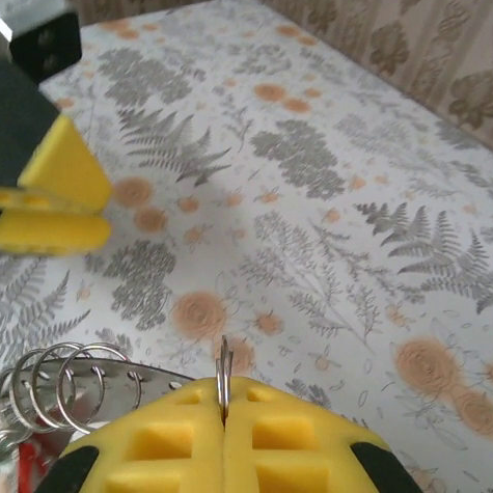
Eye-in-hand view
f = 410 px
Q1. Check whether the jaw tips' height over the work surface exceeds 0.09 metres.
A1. yep

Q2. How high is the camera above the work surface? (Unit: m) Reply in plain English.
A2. It's 0.28 metres up.

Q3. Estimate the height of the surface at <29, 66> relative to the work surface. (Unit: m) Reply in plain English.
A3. Its height is 0.17 metres.

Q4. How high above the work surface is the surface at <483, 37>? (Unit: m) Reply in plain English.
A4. It's 0.08 metres up.

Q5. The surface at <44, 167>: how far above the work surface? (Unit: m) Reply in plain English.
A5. Its height is 0.18 metres.

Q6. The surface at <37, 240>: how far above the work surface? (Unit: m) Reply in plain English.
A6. It's 0.11 metres up.

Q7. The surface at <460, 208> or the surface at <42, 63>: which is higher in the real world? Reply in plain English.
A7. The surface at <42, 63> is higher.

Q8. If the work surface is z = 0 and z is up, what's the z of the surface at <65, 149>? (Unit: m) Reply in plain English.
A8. It's 0.18 metres up.

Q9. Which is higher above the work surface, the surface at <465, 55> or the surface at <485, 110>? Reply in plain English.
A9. It's the surface at <465, 55>.

